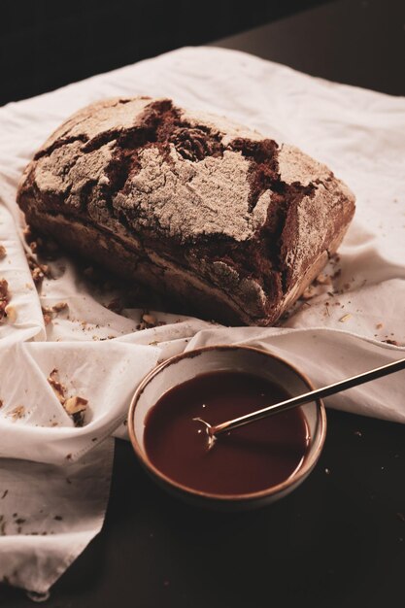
Find the true width of the crusty bread. Roughly is fine.

About 13 centimeters.

I need the length of the crusty bread. Roughly is fine.

About 23 centimeters.

Find the true width of the ceramic bowl near (227, 363). Roughly is fine.

About 12 centimeters.

depth check: the bowl rim vs the crusty bread, which is farther

The crusty bread.

Give your best guess for how wide the bowl rim is. Roughly is fine.

About 11 centimeters.

what depth is the ceramic bowl near (227, 363) at
Roughly is fine.

About 63 centimeters.

